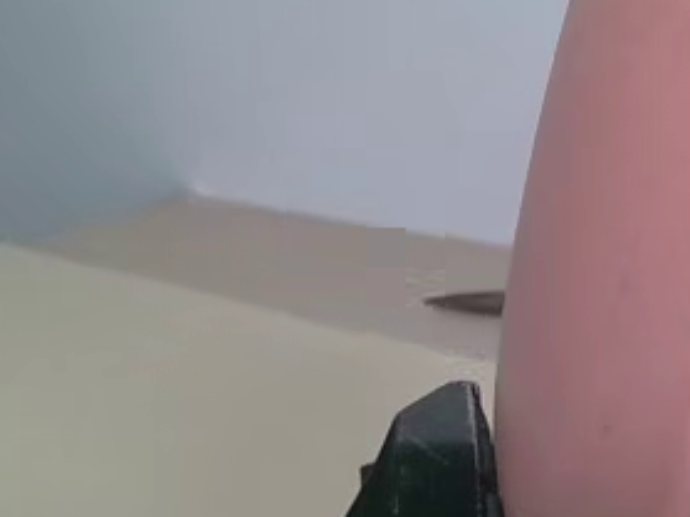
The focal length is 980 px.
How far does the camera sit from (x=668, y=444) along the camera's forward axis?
56 millimetres

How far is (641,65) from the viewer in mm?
63

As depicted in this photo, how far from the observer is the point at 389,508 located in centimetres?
6.7

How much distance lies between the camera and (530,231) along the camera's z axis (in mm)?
71

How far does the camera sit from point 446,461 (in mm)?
71

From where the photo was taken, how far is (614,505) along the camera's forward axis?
0.190 feet

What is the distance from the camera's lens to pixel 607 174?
6.3 cm

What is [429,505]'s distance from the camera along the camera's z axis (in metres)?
0.067

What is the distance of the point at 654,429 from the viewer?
56 mm
